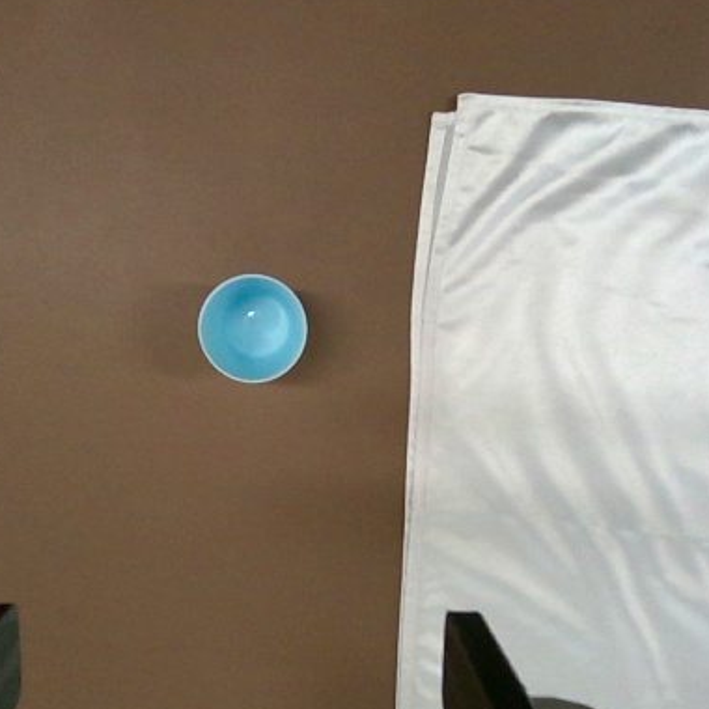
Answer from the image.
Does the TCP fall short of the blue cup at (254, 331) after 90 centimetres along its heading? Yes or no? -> No
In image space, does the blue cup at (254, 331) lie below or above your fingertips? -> Above
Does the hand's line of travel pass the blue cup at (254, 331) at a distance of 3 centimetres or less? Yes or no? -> No
